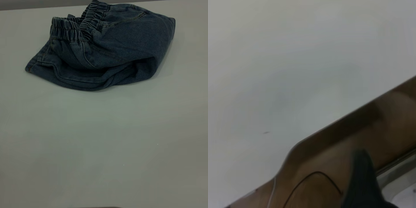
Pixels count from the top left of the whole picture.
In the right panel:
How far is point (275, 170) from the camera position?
1.143ft

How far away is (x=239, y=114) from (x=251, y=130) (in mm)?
28

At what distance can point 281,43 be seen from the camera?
40.6cm

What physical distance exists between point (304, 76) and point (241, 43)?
103mm

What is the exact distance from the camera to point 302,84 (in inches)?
15.02

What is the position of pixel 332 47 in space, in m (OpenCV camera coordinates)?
(0.031, -0.086, 0.405)

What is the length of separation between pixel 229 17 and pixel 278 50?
0.088m

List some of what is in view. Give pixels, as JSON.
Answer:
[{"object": "thin cable", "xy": [316, 172]}]

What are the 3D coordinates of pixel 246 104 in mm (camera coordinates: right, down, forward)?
(-91, 0, 369)

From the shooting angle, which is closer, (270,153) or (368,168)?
(368,168)

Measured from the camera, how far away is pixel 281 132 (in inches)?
14.14

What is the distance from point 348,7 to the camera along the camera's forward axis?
0.424 metres

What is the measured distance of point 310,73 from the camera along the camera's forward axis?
0.393 metres

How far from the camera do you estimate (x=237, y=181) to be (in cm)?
34.7

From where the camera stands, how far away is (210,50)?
390mm

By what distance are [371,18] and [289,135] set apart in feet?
0.734

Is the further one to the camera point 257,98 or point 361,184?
point 257,98
